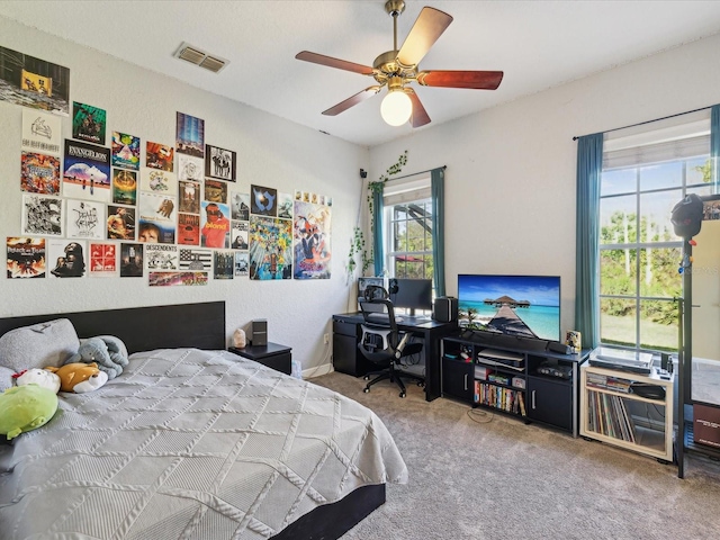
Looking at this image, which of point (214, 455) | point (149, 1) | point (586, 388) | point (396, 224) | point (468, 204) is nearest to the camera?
point (214, 455)

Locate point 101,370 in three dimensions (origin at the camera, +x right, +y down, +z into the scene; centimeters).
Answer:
(-161, 63, 210)

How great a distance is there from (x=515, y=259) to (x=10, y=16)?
4273 mm

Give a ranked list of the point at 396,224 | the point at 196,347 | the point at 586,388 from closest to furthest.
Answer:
the point at 586,388 → the point at 196,347 → the point at 396,224

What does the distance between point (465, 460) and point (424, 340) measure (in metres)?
1.24

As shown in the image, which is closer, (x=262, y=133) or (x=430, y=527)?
(x=430, y=527)

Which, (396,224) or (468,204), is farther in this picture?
(396,224)

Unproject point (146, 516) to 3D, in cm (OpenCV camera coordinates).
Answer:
(-64, 74, 101)

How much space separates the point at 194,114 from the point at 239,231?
111cm

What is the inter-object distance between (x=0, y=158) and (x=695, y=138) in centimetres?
482

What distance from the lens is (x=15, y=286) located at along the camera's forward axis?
2.25 meters

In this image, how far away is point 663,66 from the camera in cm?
256

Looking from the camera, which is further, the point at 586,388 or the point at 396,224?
the point at 396,224

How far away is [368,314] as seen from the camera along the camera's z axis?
3.58 m

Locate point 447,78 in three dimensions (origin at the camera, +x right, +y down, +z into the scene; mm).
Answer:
(542, -1192, 2092)

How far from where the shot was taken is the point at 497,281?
314 cm

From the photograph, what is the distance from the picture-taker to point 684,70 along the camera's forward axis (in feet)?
8.14

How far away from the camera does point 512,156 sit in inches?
132

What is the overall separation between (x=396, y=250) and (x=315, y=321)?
4.69 ft

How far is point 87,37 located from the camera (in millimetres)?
2400

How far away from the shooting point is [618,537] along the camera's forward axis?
1.61 m

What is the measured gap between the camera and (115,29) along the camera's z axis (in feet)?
7.60

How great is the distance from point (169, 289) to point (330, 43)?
7.78 feet
